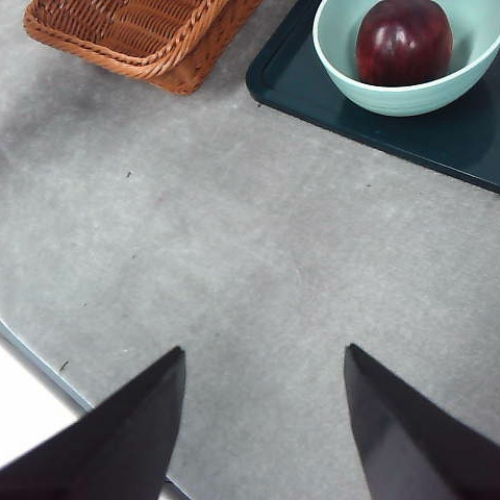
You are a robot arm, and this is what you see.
Taking the basket at (x=123, y=31) as the reference point, is the bowl at (x=479, y=21) to the right or to the left in the picture? Format: JSON -> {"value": "right"}
Would getting the basket at (x=123, y=31) to the bowl at (x=479, y=21) involve moving it closer to the camera or farther from the camera? Format: JSON -> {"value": "closer"}
